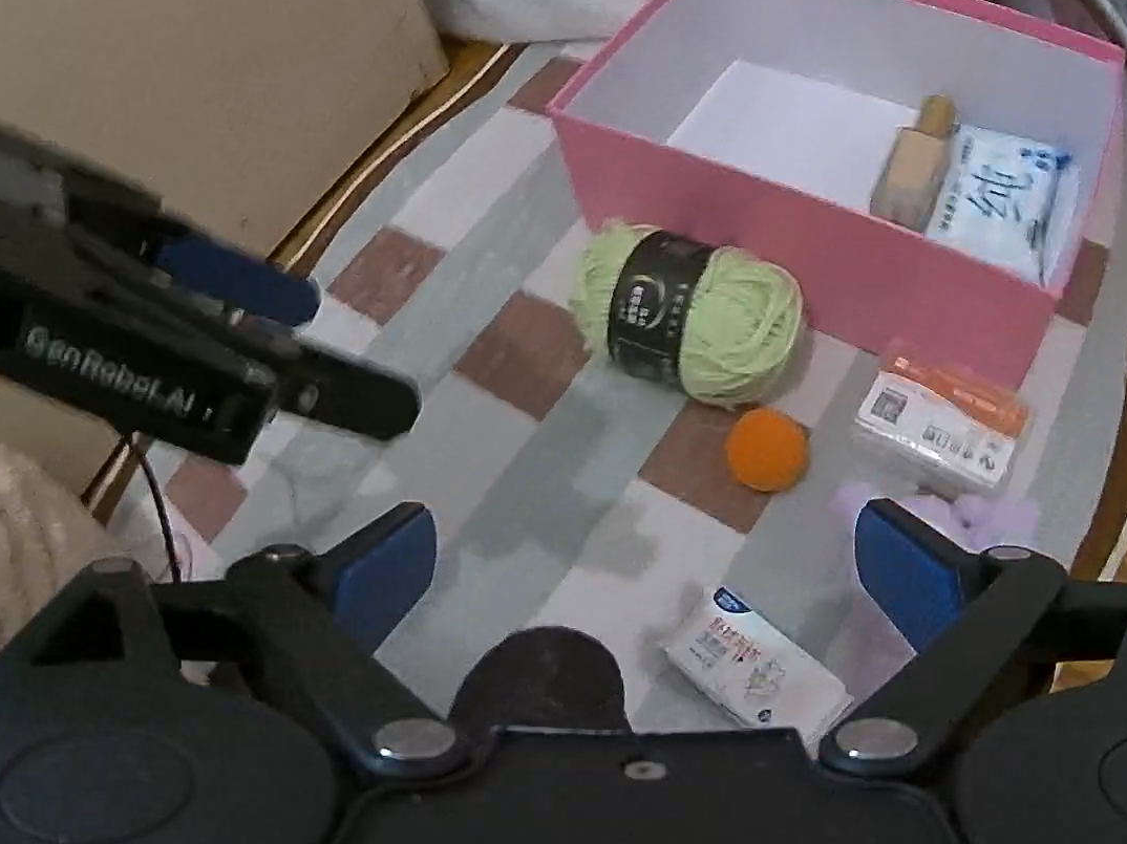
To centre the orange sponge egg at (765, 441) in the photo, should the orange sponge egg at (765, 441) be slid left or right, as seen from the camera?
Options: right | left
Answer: left
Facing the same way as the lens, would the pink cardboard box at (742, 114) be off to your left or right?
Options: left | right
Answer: right
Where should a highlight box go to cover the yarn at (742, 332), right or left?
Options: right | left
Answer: right
